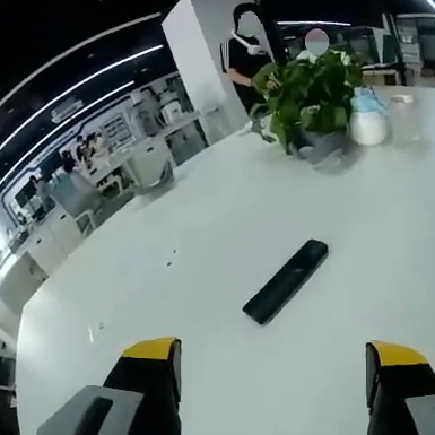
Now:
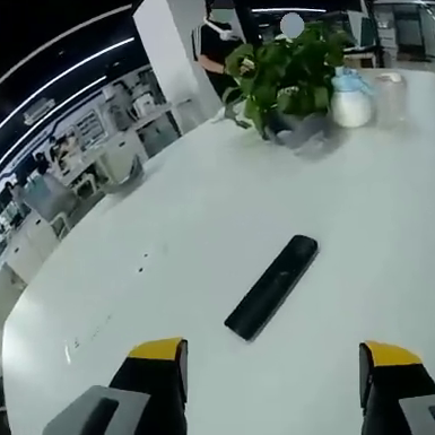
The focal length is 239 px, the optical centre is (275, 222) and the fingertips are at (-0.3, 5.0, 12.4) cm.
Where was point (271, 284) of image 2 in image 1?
[286, 278]
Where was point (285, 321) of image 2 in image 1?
[295, 311]
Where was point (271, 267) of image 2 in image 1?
[287, 265]
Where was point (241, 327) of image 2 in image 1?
[257, 312]
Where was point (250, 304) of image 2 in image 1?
[266, 294]
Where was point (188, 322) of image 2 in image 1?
[202, 315]
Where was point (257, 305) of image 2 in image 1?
[272, 295]
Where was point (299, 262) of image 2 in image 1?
[311, 262]
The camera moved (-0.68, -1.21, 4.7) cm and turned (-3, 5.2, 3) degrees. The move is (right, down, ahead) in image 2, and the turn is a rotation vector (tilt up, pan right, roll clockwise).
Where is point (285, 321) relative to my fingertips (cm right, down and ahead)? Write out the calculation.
Same point in image 1: (295, 311)
Lens distortion: small
With the camera's turn undone = (295, 311) rotated by (3, -5.2, -3) degrees = (277, 296)
Shift in y = 296 − 321 = -25 px
Pixels from centre = 296 − 222 = 74 px
Depth = (focal length × move down − pixels from centre × move ahead) / shift = (239 × (-1.21) − 74 × 4.7) / (-25) = (-289.19 − 347.8) / (-25) = -636.99 / (-25) = 25.5 cm
Right of the camera ≈ 1.2 cm
Down from the camera ≈ 11.2 cm
Offset = (right, down, depth) − fingertips = (1.2, 11.2, 25.5) − (-0.3, 5.0, 12.4) = (1.5, 6.2, 13.1) cm
If I closed now, would that point be between the fingertips? no
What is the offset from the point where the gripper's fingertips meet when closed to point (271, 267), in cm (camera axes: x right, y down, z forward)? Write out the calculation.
Same point in image 1: (287, 265)
Lens distortion: small
With the camera's turn undone = (287, 265) rotated by (3, -5.2, -3) degrees = (267, 252)
Shift in y = 252 − 267 = -15 px
Pixels from centre = 252 − 222 = 30 px
Depth = (focal length × move down − pixels from centre × move ahead) / shift = (239 × (-1.21) − 30 × 4.7) / (-15) = (-289.19 − 141) / (-15) = -430.19 / (-15) = 28.7 cm
Right of the camera = (x − centre x) × depth / focal length = (271 − 275) × 28.7 / 239 = -0.5 cm
Down from the camera = (y − centre y) × depth / focal length = (267 − 222) × 28.7 / 239 = 5.4 cm
Offset = (right, down, depth) − fingertips = (-0.5, 5.4, 28.7) − (-0.3, 5.0, 12.4) = (-0.2, 0.4, 16.3) cm
If I closed now, would that point be between the fingertips? no
